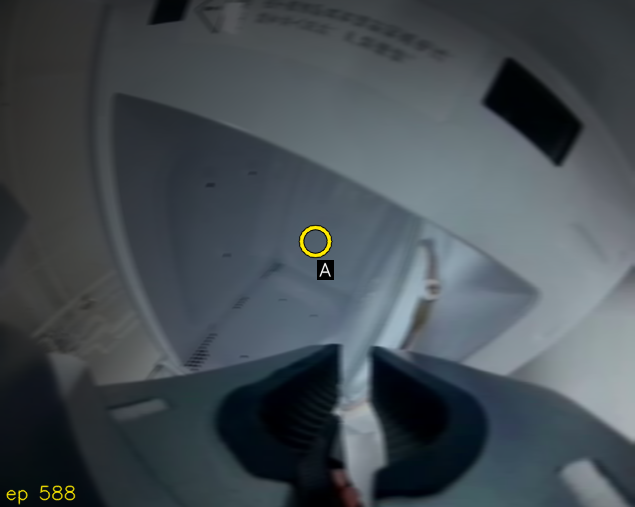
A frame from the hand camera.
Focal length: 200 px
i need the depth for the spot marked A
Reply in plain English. About 38.3 centimeters.
